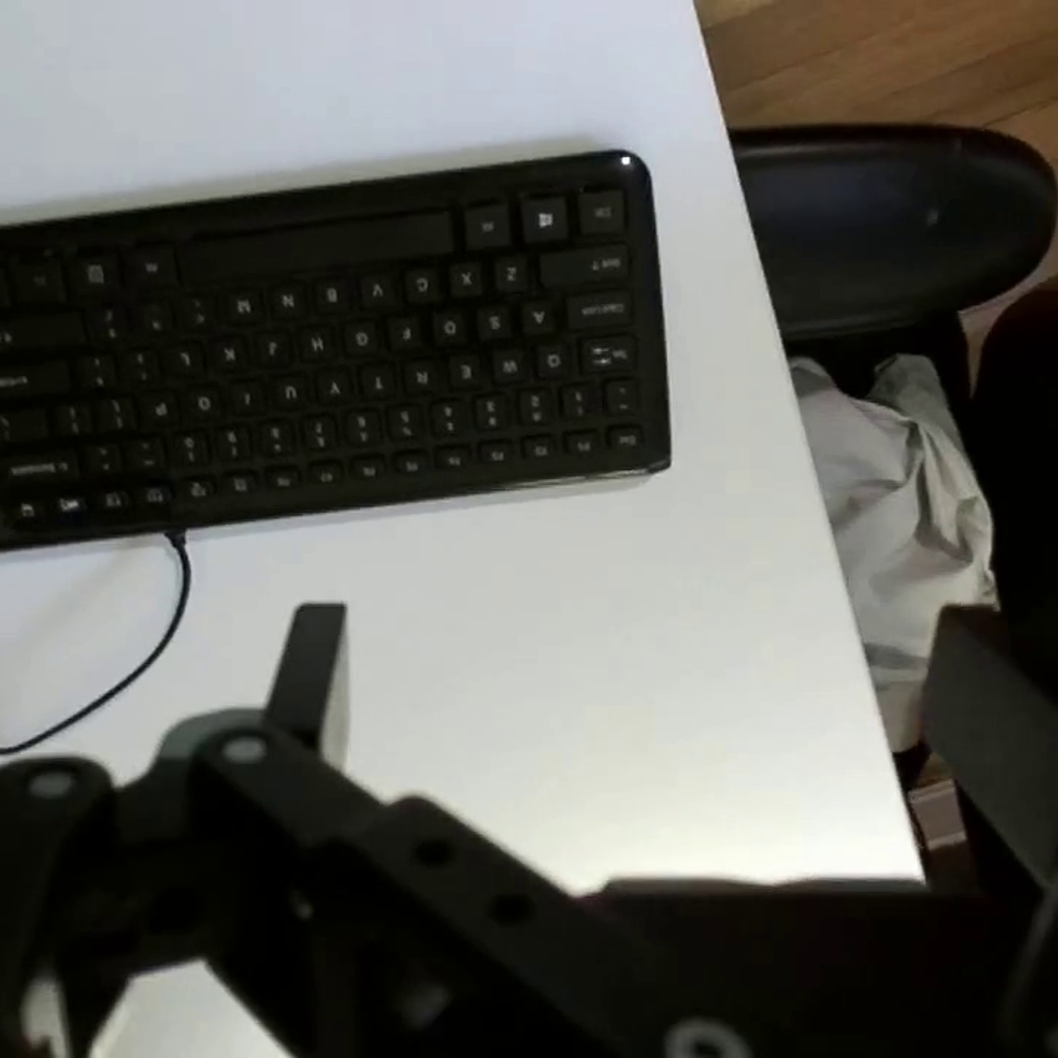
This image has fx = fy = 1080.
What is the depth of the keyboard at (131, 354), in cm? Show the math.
Physical size ≈ 13.7 cm
Endpoints: (114, 213), (153, 532)
Size in pixels = √((153 - 114)² + (532 - 213)²) = 321 px
Depth = focal length × physical size / size in pixels = 1080 × 13.7 / 321 = 46.1 cm
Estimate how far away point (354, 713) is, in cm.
53.7
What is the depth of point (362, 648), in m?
0.53
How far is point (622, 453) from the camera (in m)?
0.48
